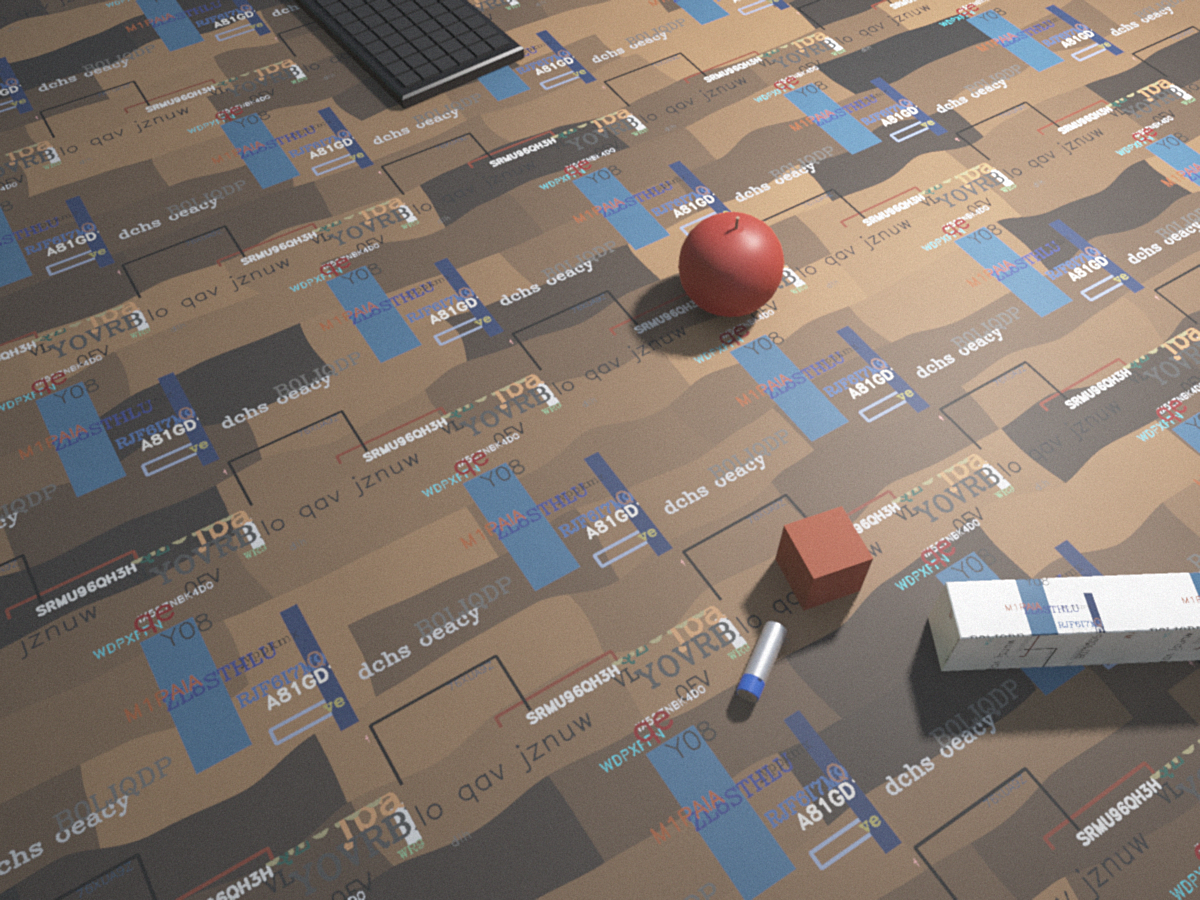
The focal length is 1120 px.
**Question:** What is the Euclidean distance between the block seen at (x=823, y=558) and the battery seen at (x=761, y=662) in cm? Digits only.
**Answer:** 7.4

**Question:** How far does the camera sit from the surface at (x=492, y=23) in cm? Digits only.
**Answer:** 105.8

**Question:** quick check: the battery seen at (x=761, y=662) or the surface at (x=811, y=115) closer to cam?
**Answer:** battery seen at (x=761, y=662)

**Question:** So how far is the surface at (x=722, y=230) from the surface at (x=492, y=23) in cm? Digits only.
**Answer:** 39.5

**Question:** Guess how far the block seen at (x=823, y=558) is from the lens. Answer in cm. Digits only.
**Answer:** 68.6

**Question:** So how far is the surface at (x=445, y=37) from the surface at (x=811, y=115) in cm? Digits only.
**Answer:** 34.4

**Question:** So how far away from us is the surface at (x=722, y=230) in this picture in cm? Digits only.
**Answer:** 81.2

**Question:** Give the depth of the surface at (x=445, y=37) relative to the camera. Answer in cm. Digits only.
**Answer:** 103.9

